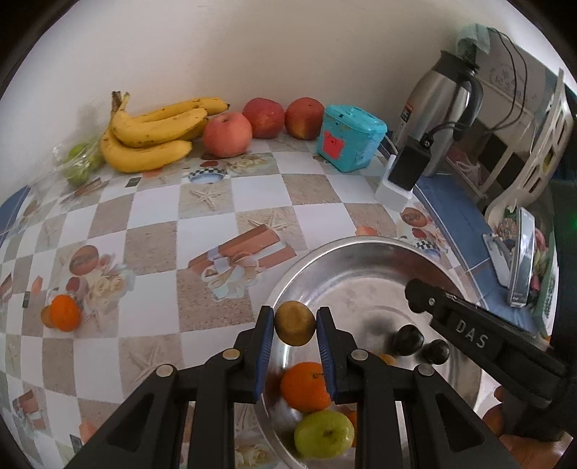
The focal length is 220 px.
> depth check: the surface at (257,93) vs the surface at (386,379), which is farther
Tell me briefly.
The surface at (257,93) is the more distant one.
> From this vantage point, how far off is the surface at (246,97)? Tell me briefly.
Looks like 338mm.
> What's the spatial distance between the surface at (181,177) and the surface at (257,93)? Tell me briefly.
roughly 232mm
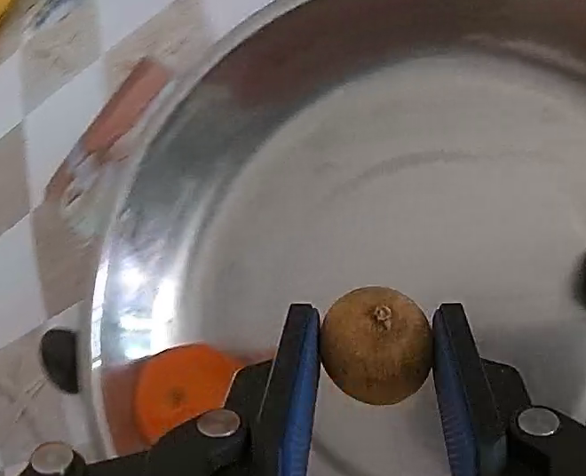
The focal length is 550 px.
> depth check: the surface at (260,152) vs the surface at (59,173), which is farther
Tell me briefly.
The surface at (59,173) is the more distant one.
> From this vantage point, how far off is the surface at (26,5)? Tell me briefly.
Looks like 336mm.
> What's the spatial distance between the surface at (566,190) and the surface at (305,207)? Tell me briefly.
roughly 91mm
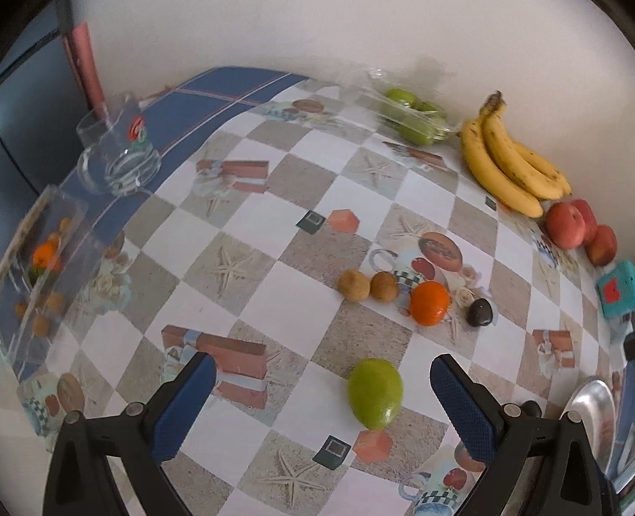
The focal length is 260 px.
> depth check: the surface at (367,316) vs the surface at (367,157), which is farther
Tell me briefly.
The surface at (367,157) is the more distant one.
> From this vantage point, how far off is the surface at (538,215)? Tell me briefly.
Looks like 274mm.
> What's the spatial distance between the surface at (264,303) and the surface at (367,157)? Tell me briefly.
roughly 214mm
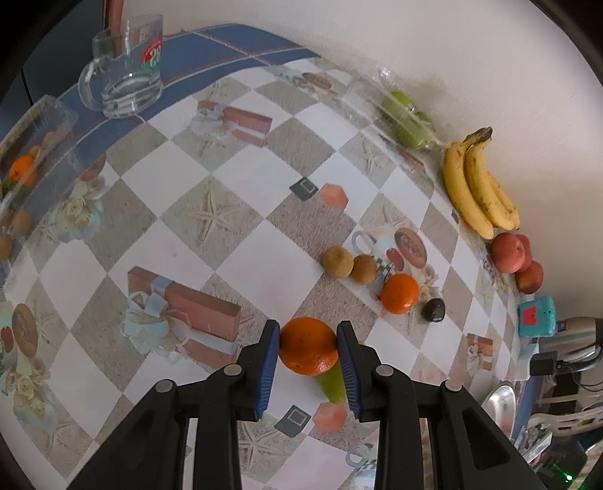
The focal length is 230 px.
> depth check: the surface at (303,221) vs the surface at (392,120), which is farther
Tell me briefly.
The surface at (392,120) is the more distant one.
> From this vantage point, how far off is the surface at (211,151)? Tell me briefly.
Looks like 190mm.
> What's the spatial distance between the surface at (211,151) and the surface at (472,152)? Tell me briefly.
roughly 367mm
